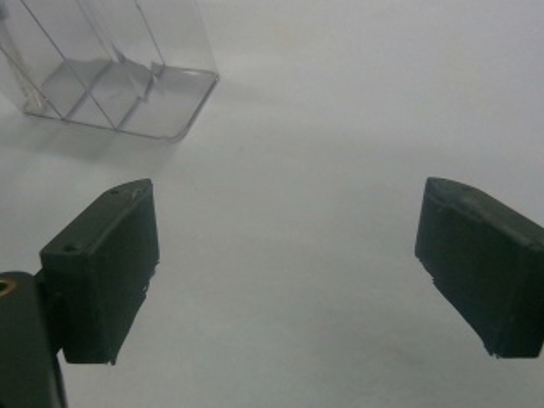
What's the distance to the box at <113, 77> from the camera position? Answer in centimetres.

17.0 centimetres

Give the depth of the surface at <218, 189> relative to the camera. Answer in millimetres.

182 millimetres

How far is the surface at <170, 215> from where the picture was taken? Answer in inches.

7.0 inches

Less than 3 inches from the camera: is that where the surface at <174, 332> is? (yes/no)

no

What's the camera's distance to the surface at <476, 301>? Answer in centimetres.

8.0 centimetres

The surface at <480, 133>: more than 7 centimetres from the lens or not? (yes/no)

yes

